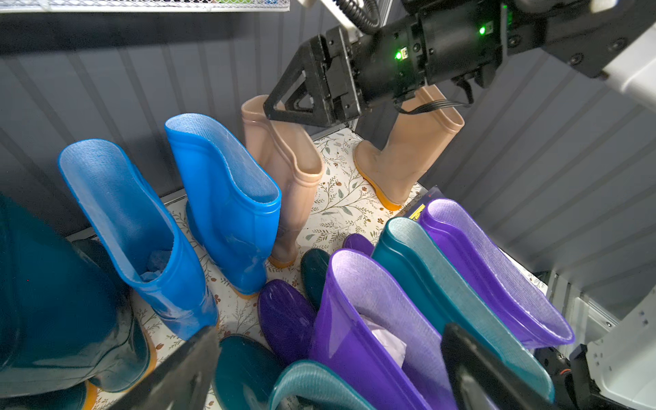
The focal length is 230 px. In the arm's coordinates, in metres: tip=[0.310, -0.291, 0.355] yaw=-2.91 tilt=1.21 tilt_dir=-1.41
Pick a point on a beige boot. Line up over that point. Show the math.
Beige boot: at (422, 134)
Where the gripper would land: (308, 365)
Gap right in the image ≈ 0.214 m
Gap up in the image ≈ 0.375 m
Image right, in the arm's axes = (cos(yaw), sin(yaw)) = (cos(-2.91), sin(-2.91)) = (-0.973, -0.230)
Image up, in the arm's axes = (-sin(yaw), cos(yaw)) = (0.230, -0.973)
Move = gap right · image right + gap up · image up = 0.214 · (-0.973, -0.230) + 0.375 · (0.230, -0.973) = (-0.122, -0.414) m
Target = tip + move = (0.310, -0.291) + (-0.122, -0.414) = (0.188, -0.705) m
Length of the move = √((-0.122)² + (-0.414)²) = 0.432 m
Lined up to begin with (within 0.02 m)? 0.432 ≥ 0.02, so no
